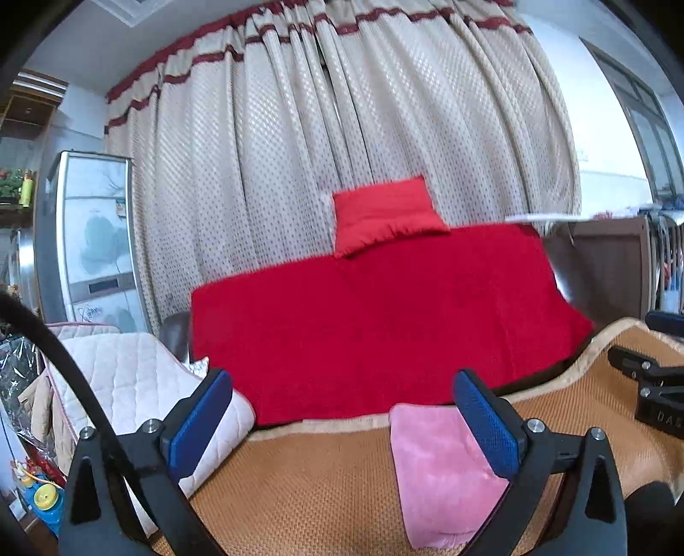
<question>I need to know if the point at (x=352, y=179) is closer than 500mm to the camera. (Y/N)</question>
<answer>N</answer>
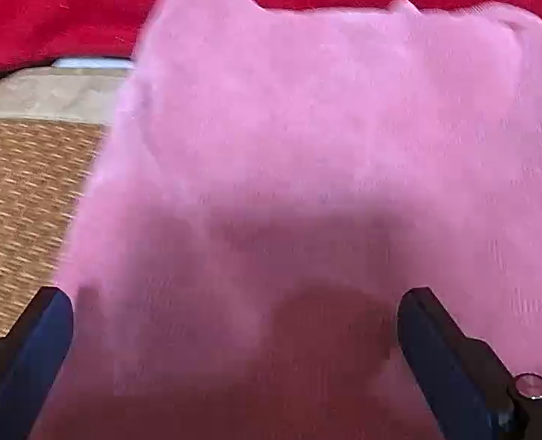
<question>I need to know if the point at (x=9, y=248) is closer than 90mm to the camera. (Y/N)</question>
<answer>N</answer>
